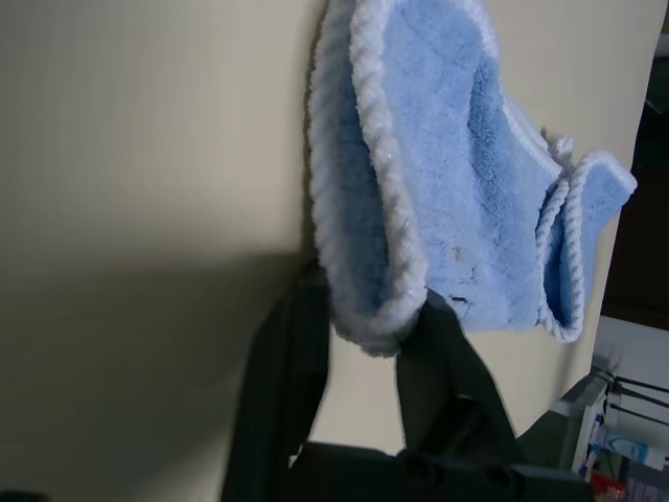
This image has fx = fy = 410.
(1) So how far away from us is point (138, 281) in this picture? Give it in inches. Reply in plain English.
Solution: In this image, the depth of point (138, 281) is roughly 3.8 inches.
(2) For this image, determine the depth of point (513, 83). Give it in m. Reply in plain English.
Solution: In this image, the depth of point (513, 83) is roughly 0.218 meters.
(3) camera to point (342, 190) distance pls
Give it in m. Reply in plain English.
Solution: The camera is separated from point (342, 190) by 0.112 meters.
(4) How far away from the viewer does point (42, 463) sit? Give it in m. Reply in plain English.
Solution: Point (42, 463) lies at roughly 0.088 meters from the camera.
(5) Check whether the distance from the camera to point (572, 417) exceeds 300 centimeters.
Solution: no
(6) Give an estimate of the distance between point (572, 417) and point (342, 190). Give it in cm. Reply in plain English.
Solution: Straight-line distance, point (572, 417) to point (342, 190): 145.2 centimeters.
